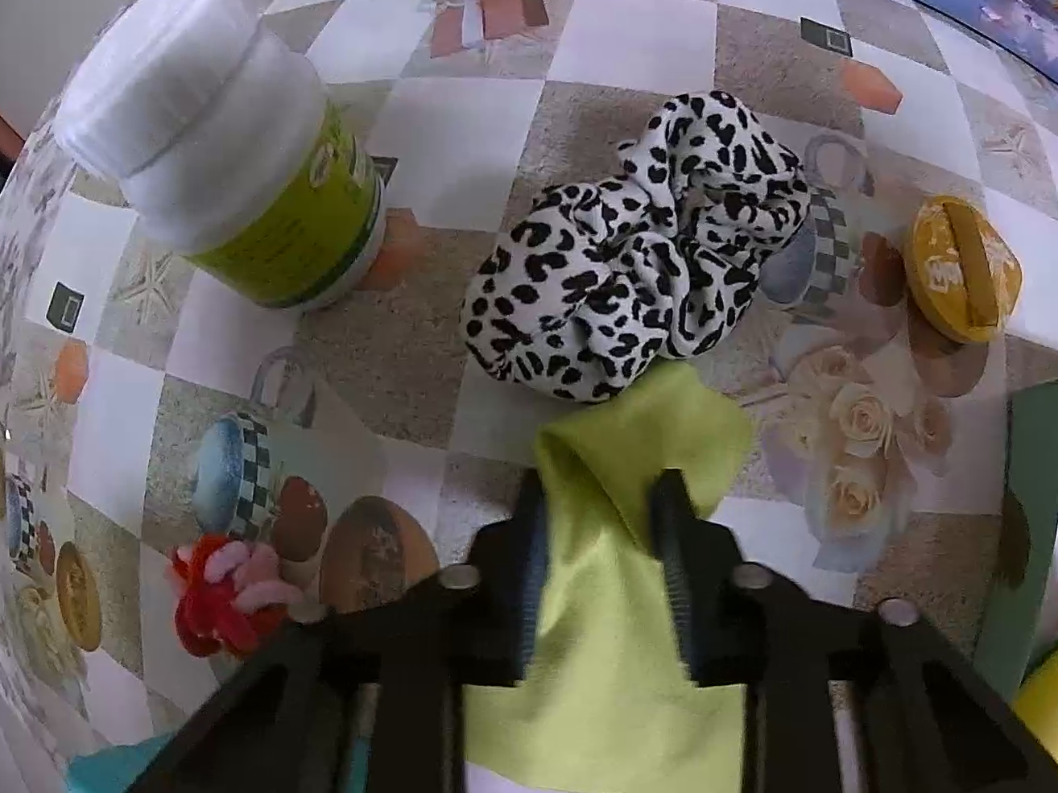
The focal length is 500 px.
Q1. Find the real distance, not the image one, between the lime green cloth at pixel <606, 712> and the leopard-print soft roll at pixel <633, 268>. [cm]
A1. About 11.8 centimeters.

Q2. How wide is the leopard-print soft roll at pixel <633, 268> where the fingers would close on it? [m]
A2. Looks like 0.050 meters.

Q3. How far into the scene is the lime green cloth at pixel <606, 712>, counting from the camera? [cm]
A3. Looks like 11.1 centimeters.

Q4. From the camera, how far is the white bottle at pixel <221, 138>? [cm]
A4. It's roughly 6.9 centimeters from the lens.

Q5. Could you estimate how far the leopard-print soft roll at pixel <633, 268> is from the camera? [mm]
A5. That's 111 millimeters.

